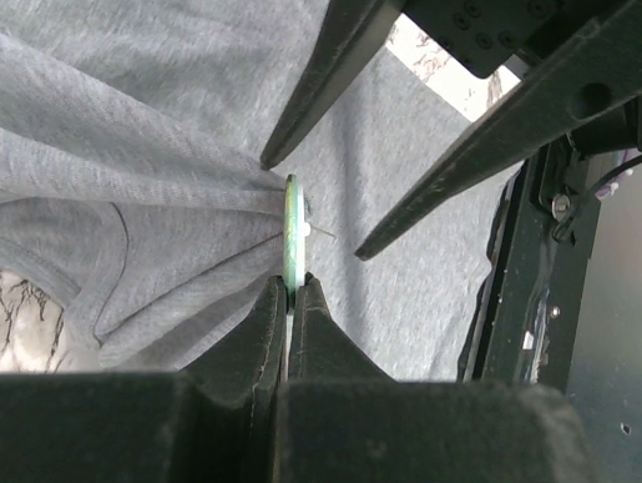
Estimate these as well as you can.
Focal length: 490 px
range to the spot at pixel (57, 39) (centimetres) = 22
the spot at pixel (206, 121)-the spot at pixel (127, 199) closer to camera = spot at pixel (127, 199)
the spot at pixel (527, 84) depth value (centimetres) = 12
